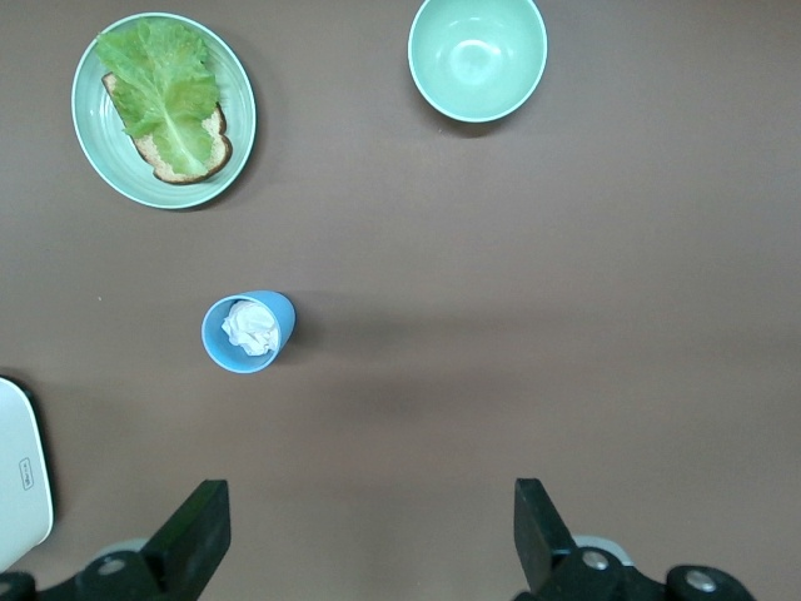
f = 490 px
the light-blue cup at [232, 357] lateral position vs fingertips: 17.0 cm to the left
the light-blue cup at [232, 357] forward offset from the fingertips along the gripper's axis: 34.1 cm
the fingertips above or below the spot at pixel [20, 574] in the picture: above
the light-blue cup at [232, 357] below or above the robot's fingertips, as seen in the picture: above
